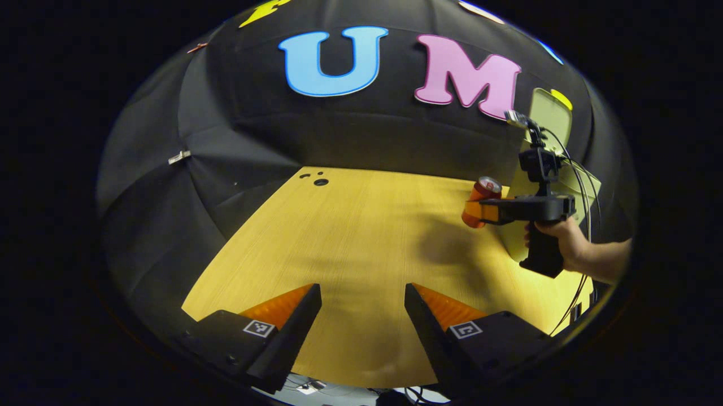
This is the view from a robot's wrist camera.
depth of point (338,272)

33 cm

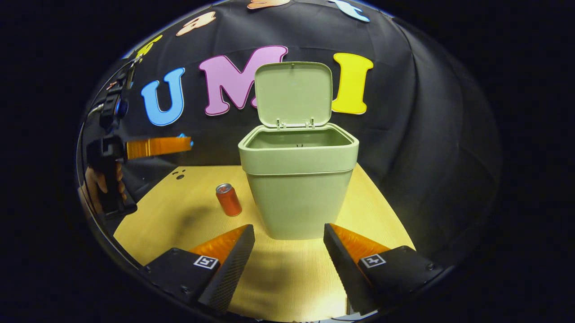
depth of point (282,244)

33 cm

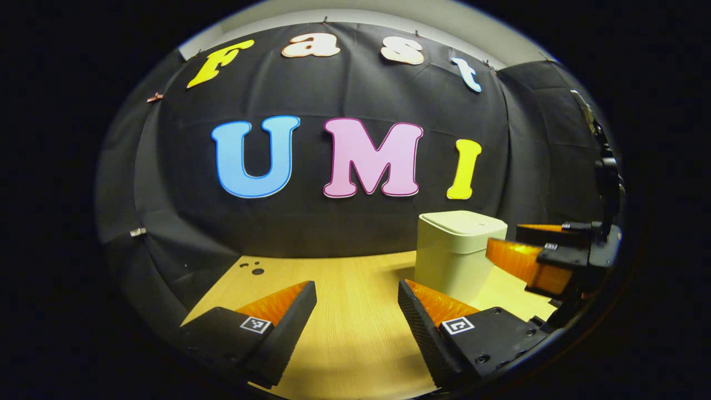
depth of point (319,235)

67 cm

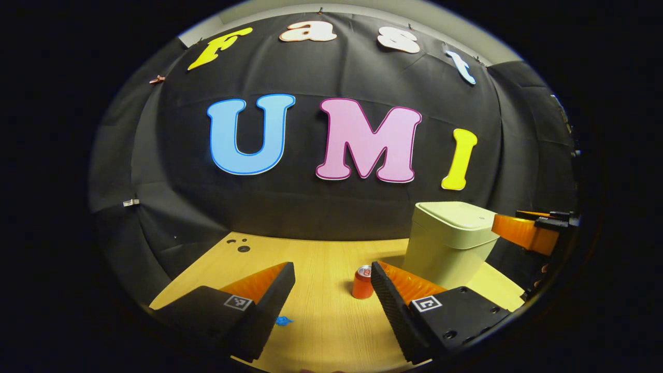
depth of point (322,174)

55 cm

